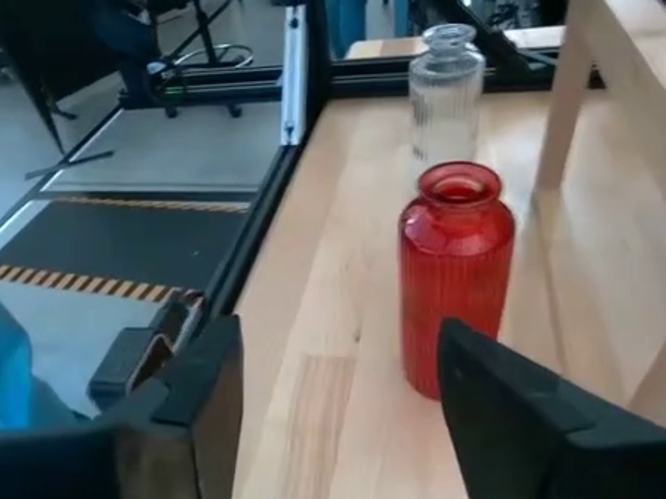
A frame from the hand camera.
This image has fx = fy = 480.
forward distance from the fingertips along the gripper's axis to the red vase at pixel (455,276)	0.099 m.
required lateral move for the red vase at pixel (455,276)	Right.
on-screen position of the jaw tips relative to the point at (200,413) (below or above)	Above.
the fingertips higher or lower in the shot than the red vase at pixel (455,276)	Lower.
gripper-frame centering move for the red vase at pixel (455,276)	Right 0.056 m, down 0.023 m.
